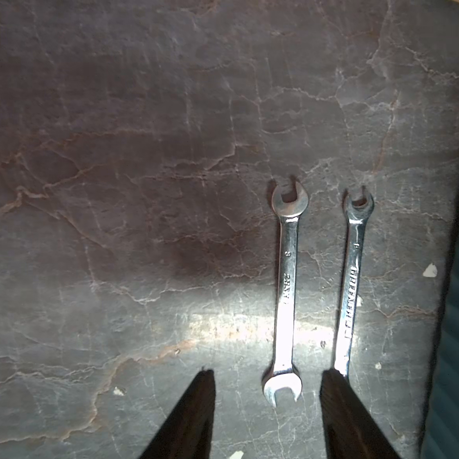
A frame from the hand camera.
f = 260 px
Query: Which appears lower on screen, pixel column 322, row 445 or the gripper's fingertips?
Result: pixel column 322, row 445
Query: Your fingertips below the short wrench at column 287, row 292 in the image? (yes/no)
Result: yes
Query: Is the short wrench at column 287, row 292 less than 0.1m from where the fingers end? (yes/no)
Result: yes
